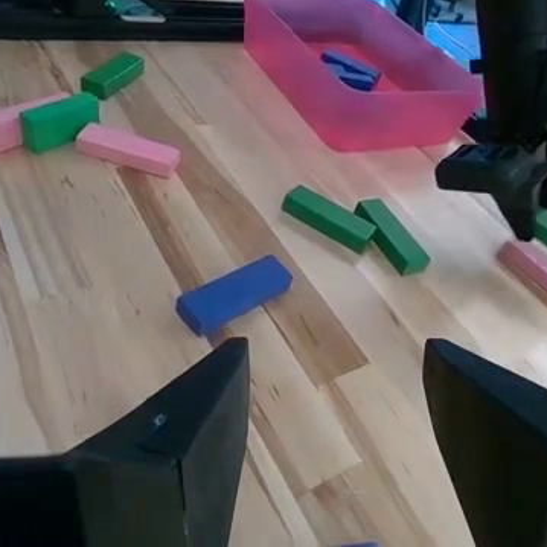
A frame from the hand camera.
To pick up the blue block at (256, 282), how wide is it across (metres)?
0.028 m
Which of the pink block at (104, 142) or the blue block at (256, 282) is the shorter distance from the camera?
The blue block
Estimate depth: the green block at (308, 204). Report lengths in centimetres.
38.9 cm
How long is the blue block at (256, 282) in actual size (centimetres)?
7.6 cm
